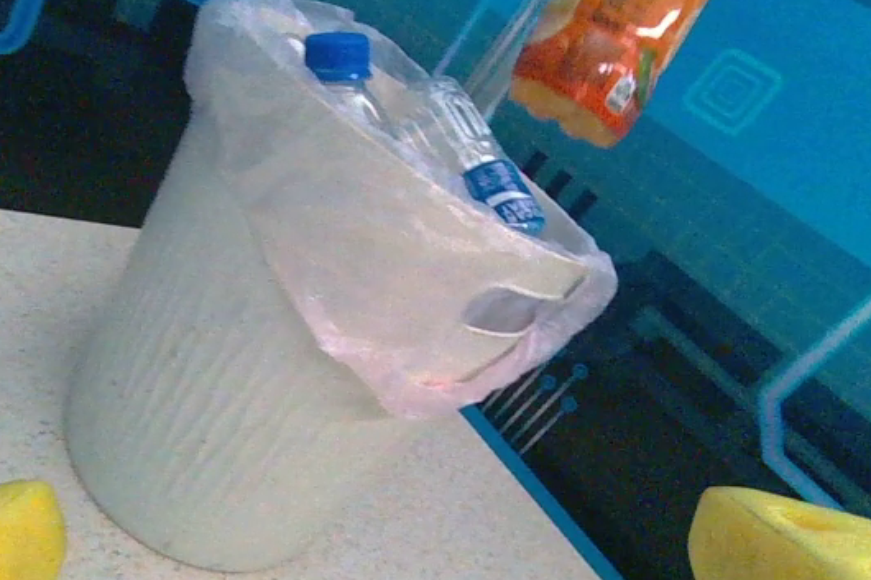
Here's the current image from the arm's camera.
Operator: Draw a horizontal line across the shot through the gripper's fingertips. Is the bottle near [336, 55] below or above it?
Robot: above
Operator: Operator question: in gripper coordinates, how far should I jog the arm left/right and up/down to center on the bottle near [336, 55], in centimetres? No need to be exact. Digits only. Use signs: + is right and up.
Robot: [-2, 3]
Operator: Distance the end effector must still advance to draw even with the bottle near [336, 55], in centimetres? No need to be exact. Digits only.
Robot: 23
